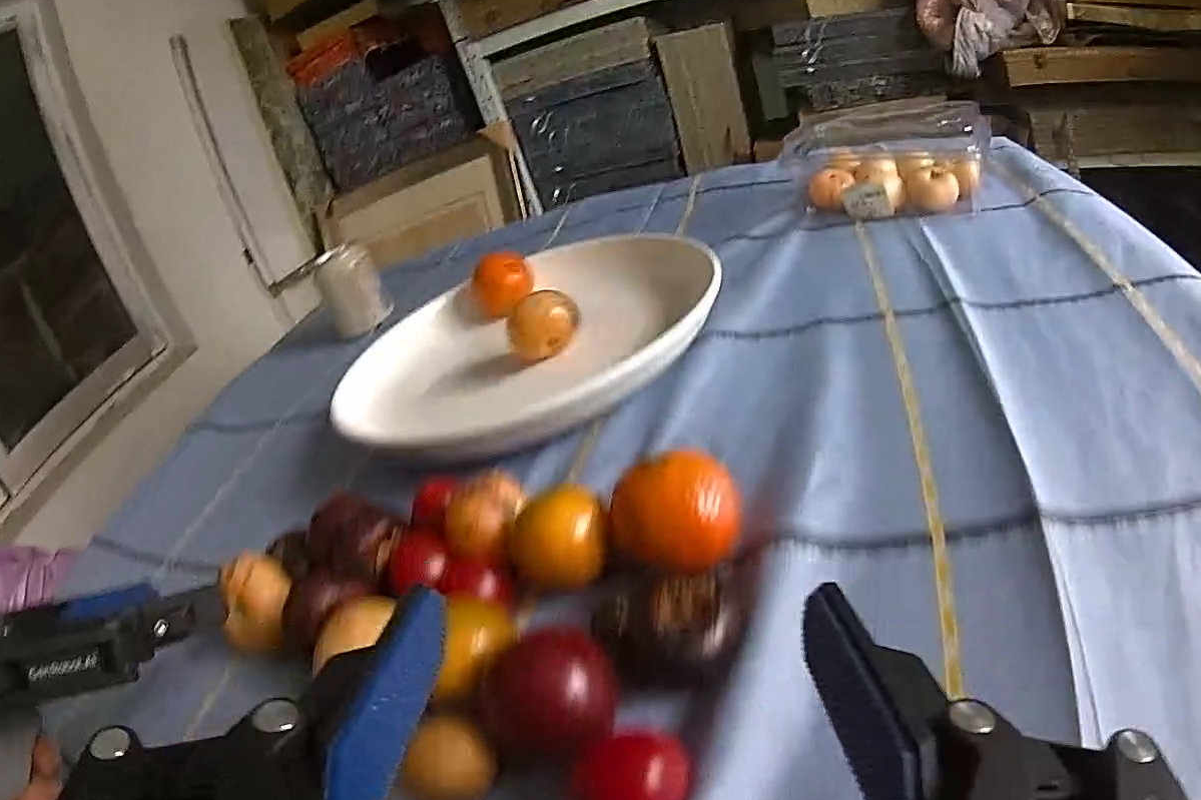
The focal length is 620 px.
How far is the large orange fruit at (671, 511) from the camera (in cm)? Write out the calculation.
Physical size ≈ 4.5 cm
Opposite edges: (610, 511), (739, 511)
Size in pixels = 739 - 610 = 129 px
Depth = focal length × physical size / size in pixels = 620 × 4.5 / 129 = 21.6 cm
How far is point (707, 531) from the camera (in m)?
0.202
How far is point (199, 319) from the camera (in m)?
1.265
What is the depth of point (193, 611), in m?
0.191
